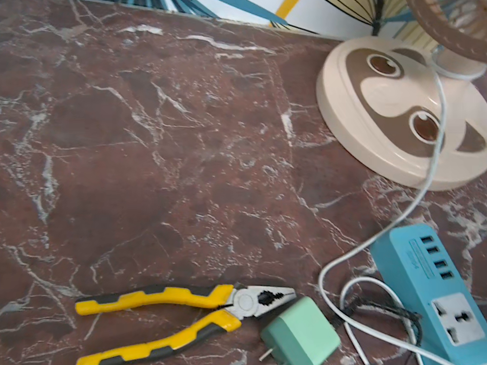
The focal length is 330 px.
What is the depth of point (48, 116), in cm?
34.7
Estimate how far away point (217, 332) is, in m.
0.257
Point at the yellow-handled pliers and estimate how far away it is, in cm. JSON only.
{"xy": [249, 301], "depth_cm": 26.9}
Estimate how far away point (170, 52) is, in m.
0.418
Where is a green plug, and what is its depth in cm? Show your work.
Pixel: (302, 340)
Endpoints: (275, 360), (326, 318)
Apparent size = sqrt((326 - 275)**2 + (360 - 318)**2) = 66 px
Actual size ~ 5.0 cm
Distance = focal length * actual size / apparent size = 330 * 5.0 / 66 = 25.0 cm
